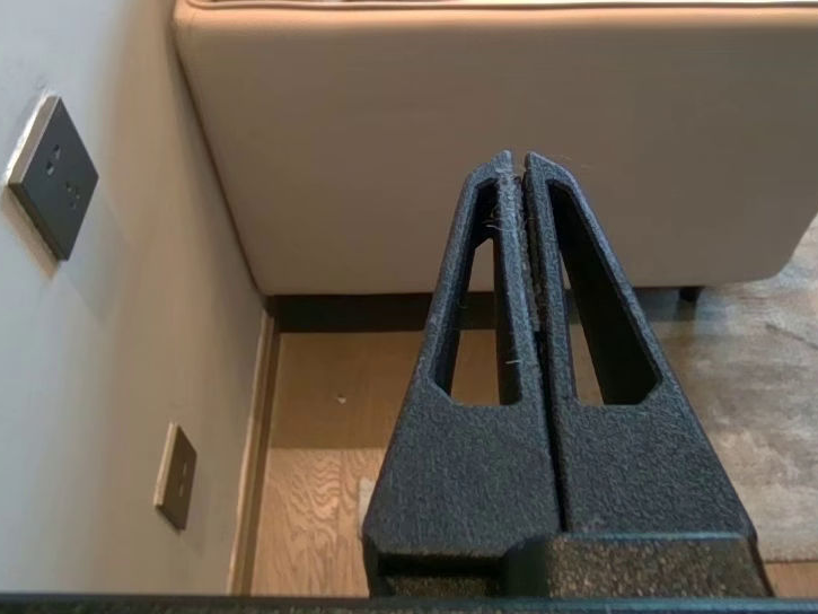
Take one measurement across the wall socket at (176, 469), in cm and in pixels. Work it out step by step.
True size: about 8.5 cm
Edges: (168, 520), (183, 434)
Size in pixels = sqrt((183 - 168)^2 + (520 - 434)^2) = 87 px
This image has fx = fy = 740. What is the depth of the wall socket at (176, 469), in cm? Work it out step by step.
Depth = focal length * true size / size in pixels = 740 * 8.5 / 87 = 72.3 cm
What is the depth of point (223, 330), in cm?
96.0
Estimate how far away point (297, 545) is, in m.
1.068
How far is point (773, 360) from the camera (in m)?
1.270
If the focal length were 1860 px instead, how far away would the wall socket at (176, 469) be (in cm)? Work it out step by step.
Depth = focal length * true size / size in pixels = 1860 * 8.5 / 87 = 181.7 cm
